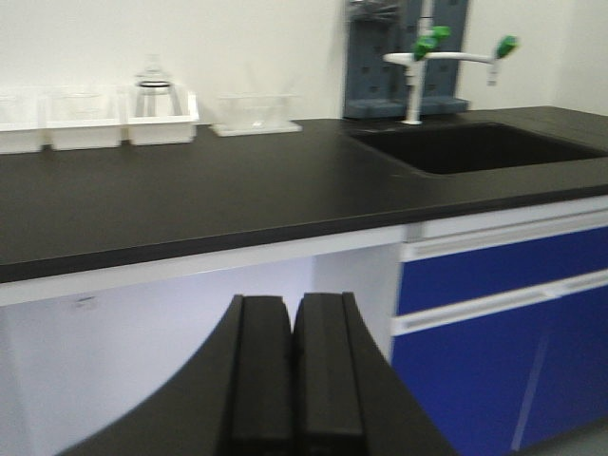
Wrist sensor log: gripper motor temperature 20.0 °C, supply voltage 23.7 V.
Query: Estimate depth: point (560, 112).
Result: around 155.4 cm
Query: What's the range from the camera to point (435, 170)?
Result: around 137.8 cm
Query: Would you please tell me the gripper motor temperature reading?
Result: The gripper motor temperature is 20.0 °C.
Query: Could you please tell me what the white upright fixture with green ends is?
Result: It looks like a laboratory-style tap.
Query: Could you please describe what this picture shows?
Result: A dark gripper points toward a lab-style bench with a black countertop, a sunken basin, a white tap fixture with green ends, and several white containers along the back.
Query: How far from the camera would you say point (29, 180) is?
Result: around 80.6 cm
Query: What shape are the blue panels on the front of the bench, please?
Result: The blue panels are rectangular.
